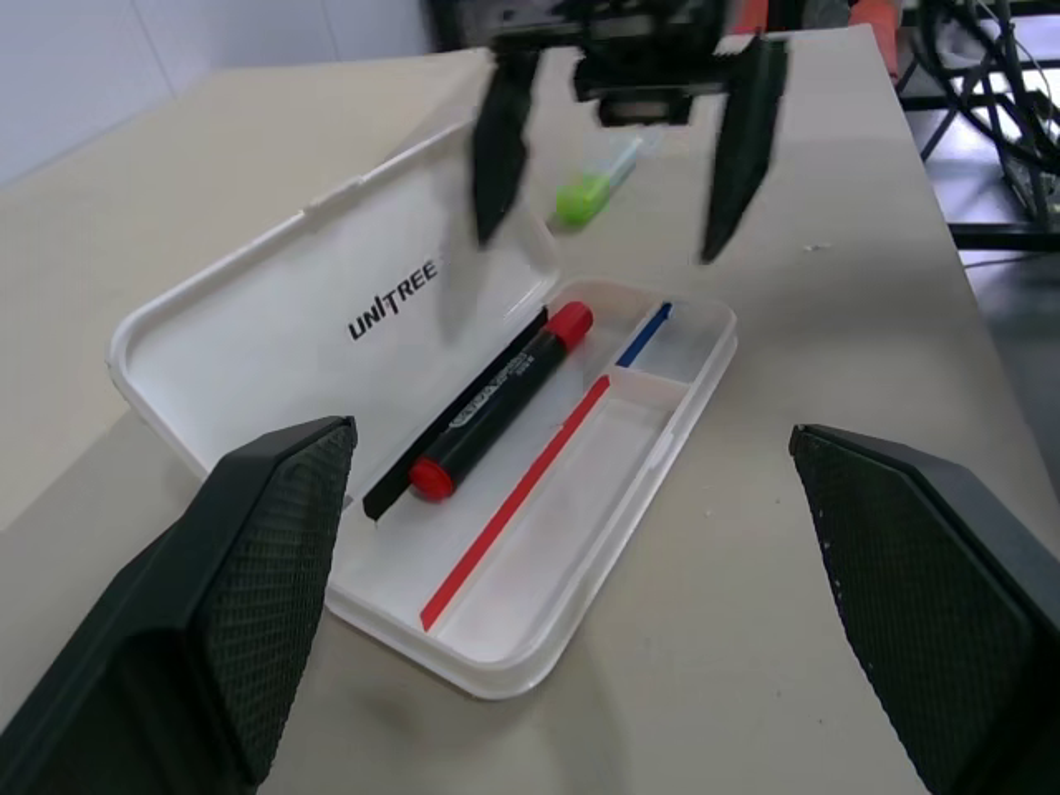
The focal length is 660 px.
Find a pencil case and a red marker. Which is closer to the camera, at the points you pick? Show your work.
Pencil case: at (496, 563), depth ≈ 21.8 cm
Red marker: at (496, 404), depth ≈ 25.9 cm
Comparison: 21.8 < 25.9
Closer to the camera: pencil case
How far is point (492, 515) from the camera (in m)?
0.235
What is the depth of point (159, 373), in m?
0.180
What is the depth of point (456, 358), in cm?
27.2
